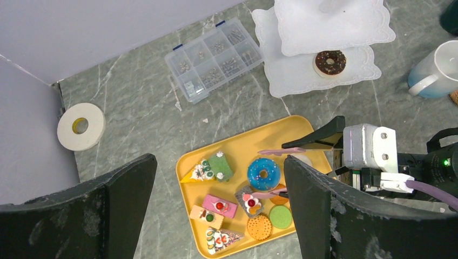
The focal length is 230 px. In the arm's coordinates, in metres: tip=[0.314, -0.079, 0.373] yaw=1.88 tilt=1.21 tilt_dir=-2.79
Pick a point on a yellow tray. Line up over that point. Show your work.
Yellow tray: pixel (240, 147)
Going straight down, the gripper lands at: (242, 191)
Error right in the picture ≈ -0.006 m
Error up in the picture ≈ 0.097 m
Picture right, in the arm's axes = (cos(yaw), sin(yaw)) = (cos(1.88), sin(1.88)) = (-0.304, 0.953)
Picture up, in the arm's axes = (-sin(yaw), cos(yaw)) = (-0.953, -0.304)
Move = error right × picture right + error up × picture up = -0.006 × (-0.304, 0.953) + 0.097 × (-0.953, -0.304) = (-0.091, -0.035) m
Target = tip + move = (0.314, -0.079) + (-0.091, -0.035) = (0.223, -0.114) m
Length of the move = √((-0.091)² + (-0.035)²) = 0.097 m
Already lined up (within 0.02 m)? 0.097 ≥ 0.02, so no
